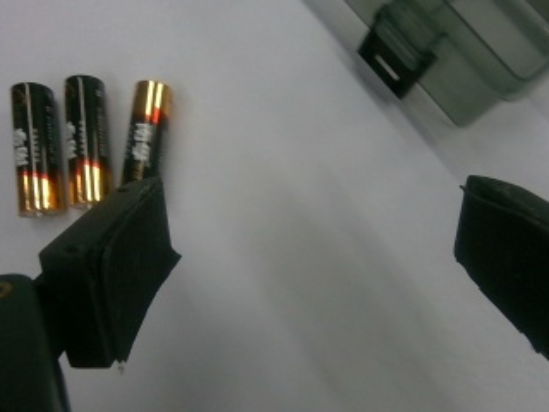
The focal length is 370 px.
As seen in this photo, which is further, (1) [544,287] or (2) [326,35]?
(2) [326,35]

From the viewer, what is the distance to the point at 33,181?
0.440 ft

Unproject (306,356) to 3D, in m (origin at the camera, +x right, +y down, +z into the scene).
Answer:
(0.012, 0.054, 0.135)

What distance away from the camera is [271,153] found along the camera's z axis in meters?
0.15

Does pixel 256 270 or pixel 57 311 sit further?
pixel 256 270

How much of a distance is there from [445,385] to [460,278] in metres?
0.04

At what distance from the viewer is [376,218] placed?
5.63 inches

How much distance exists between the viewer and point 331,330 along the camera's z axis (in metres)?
0.14

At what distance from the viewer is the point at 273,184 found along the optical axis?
0.15 m

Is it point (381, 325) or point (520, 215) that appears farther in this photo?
point (381, 325)

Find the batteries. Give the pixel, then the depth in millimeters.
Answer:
[84, 146], 136 millimeters

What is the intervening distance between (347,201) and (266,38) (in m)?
0.08

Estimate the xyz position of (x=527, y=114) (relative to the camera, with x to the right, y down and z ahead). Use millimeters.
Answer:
(105, -38, 150)

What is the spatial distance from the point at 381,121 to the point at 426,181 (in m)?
0.03

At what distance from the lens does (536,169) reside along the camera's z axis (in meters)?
0.15

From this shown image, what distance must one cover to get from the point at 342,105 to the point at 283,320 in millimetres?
87

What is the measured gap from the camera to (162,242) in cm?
9.8

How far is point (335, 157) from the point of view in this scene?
0.15 m
